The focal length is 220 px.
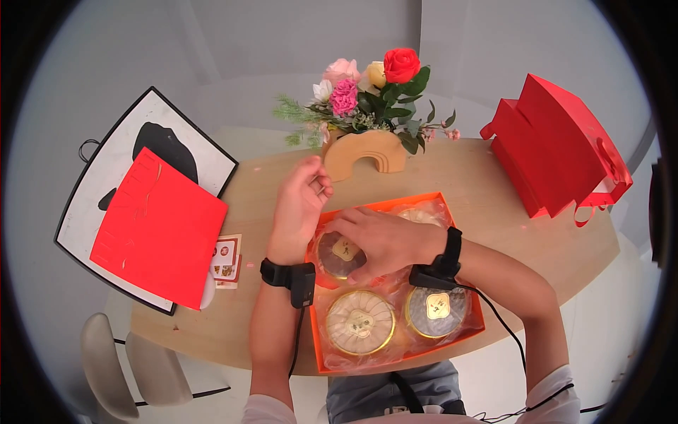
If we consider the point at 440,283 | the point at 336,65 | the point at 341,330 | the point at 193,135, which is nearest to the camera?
the point at 440,283

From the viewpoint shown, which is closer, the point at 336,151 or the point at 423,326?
the point at 423,326

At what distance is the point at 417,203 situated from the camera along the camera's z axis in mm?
407

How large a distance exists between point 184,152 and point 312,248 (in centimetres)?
44.3

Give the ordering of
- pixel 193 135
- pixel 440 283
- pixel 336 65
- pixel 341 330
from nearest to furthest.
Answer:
pixel 440 283
pixel 341 330
pixel 336 65
pixel 193 135

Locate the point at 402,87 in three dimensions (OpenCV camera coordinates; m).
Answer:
(0.107, -0.203, 0.297)

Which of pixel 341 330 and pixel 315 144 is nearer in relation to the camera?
pixel 341 330

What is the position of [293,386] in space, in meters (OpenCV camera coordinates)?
(-0.393, 1.600, 1.513)

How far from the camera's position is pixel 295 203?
0.985 ft

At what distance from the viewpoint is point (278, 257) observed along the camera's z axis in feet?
0.999

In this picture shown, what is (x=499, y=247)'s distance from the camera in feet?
1.275

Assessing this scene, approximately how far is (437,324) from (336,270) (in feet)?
0.640

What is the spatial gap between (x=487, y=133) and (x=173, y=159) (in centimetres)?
91.8

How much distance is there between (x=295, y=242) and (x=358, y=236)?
0.091 meters

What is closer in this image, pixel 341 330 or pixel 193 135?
pixel 341 330

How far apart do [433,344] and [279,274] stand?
0.908 ft

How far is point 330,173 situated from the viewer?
503 millimetres

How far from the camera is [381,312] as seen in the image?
32.0 centimetres

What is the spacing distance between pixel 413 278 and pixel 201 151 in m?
0.601

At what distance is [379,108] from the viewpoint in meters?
0.366

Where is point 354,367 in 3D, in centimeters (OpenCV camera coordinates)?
(2.8, 23.0, 26.4)

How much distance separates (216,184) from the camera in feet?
1.826

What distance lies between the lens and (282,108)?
1.252ft
